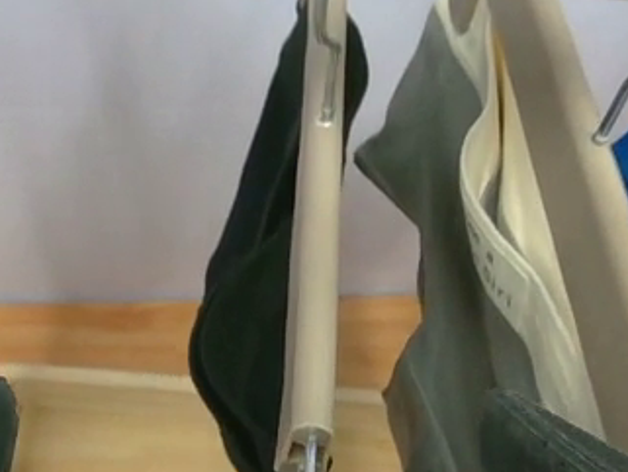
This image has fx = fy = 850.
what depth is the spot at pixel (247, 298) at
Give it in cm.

25.4

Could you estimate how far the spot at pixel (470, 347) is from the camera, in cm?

35.6

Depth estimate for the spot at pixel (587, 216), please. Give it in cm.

23.8

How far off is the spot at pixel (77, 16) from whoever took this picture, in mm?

530

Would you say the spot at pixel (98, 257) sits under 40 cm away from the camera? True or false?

False.

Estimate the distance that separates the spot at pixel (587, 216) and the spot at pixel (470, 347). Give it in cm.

12.9

